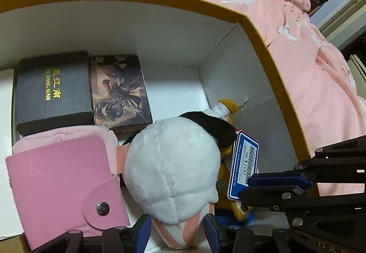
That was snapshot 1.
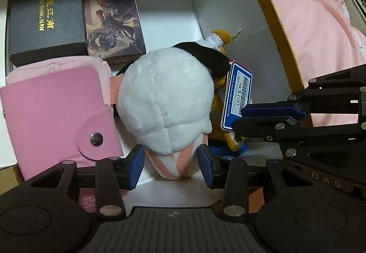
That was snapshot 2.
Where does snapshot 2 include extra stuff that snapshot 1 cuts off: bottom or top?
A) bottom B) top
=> A) bottom
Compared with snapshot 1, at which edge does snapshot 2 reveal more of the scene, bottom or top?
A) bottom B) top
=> A) bottom
